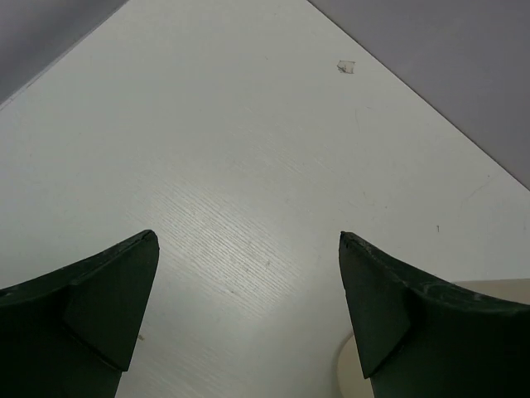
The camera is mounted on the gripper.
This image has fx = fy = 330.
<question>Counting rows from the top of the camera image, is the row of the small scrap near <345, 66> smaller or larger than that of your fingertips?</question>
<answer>Smaller.</answer>
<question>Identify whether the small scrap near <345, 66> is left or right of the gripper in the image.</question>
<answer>Right.</answer>
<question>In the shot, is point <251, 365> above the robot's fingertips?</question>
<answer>No.</answer>
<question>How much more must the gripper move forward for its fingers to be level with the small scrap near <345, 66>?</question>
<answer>14.4 inches.</answer>
